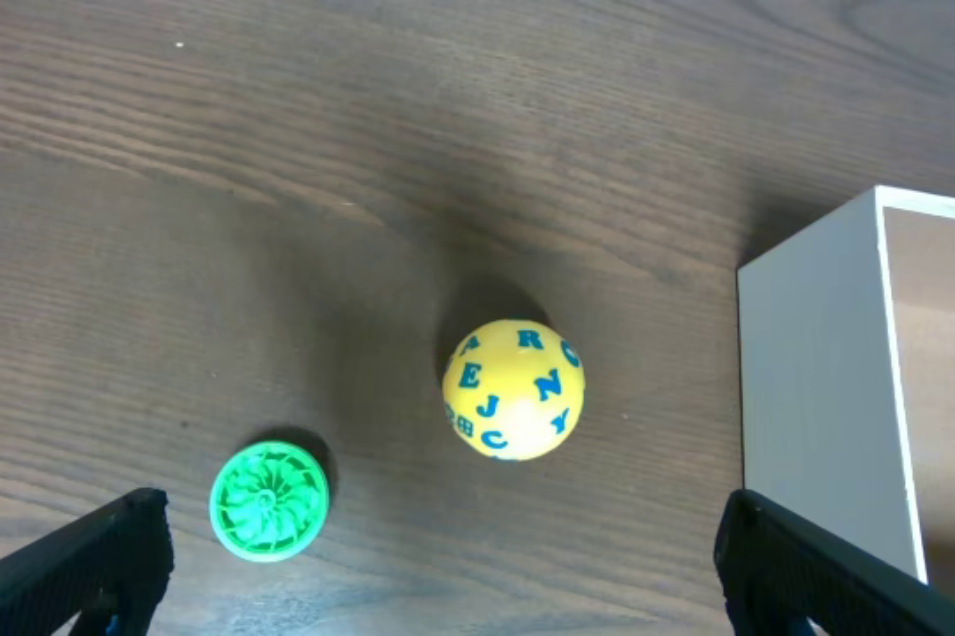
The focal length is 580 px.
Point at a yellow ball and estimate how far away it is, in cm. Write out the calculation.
Pixel: (515, 371)
Edge pixels: (513, 320), (513, 460)
Span in the image = 460 - 320 = 140 px
Real span ≈ 6.2 cm
Distance from the camera = focal length · real span / span in the image = 580 · 6.2 / 140 = 25.7 cm
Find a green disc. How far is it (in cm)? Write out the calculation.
Pixel: (267, 506)
Edge pixels: (209, 501), (328, 501)
Span in the image = 328 - 209 = 119 px
Real span ≈ 5.2 cm
Distance from the camera = focal length · real span / span in the image = 580 · 5.2 / 119 = 25.3 cm
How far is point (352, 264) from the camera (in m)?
0.318
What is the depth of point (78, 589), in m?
0.073
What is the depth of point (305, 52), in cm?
35.6
